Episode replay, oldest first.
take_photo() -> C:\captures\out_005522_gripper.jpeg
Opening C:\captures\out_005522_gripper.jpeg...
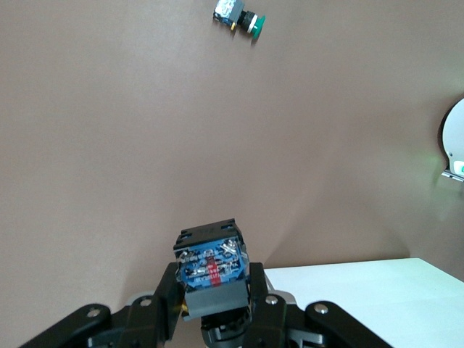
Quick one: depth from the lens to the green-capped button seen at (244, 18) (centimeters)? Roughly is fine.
The green-capped button seen at (244, 18) sits about 44 centimetres away.
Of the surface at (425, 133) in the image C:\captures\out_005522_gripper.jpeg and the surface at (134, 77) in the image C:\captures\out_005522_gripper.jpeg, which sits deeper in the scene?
the surface at (425, 133) in the image C:\captures\out_005522_gripper.jpeg
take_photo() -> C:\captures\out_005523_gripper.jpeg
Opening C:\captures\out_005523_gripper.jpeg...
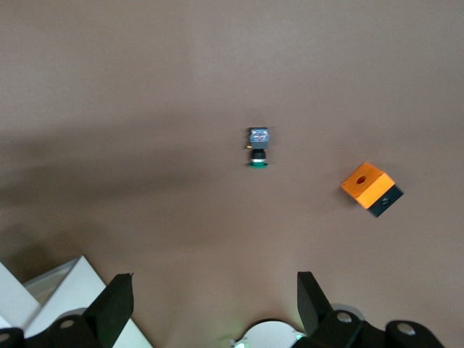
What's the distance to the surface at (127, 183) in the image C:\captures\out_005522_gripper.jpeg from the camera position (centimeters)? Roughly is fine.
That's 48 centimetres.
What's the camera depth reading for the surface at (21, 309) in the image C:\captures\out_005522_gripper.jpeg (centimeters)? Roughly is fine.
It's roughly 49 centimetres from the lens.
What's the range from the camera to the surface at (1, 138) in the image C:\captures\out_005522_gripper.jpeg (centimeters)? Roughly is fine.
Roughly 43 centimetres from the viewpoint.
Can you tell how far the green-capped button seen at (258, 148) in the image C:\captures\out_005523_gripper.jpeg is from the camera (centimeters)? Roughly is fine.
54 centimetres or so.
